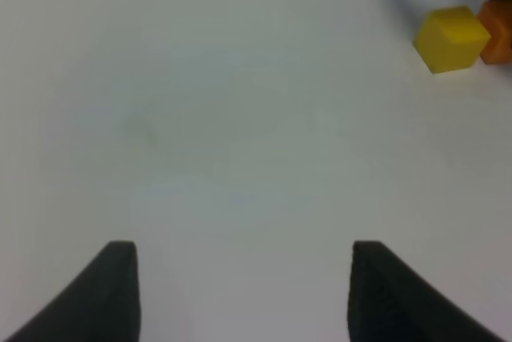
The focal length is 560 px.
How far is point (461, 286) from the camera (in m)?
0.370
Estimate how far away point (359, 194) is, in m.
0.408
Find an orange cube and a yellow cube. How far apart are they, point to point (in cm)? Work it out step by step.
Orange cube: at (500, 15), depth ≈ 46.5 cm
Yellow cube: at (451, 40), depth ≈ 45.7 cm
Offset in the image plane ≈ 4.8 cm
Depth offset = 46.5 − 45.7 = 0.8 cm
Straight-line distance = √(offset in the image plane² + depth offset²) = √(4.8² + 0.8²) = 4.9 cm
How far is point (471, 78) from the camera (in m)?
0.479
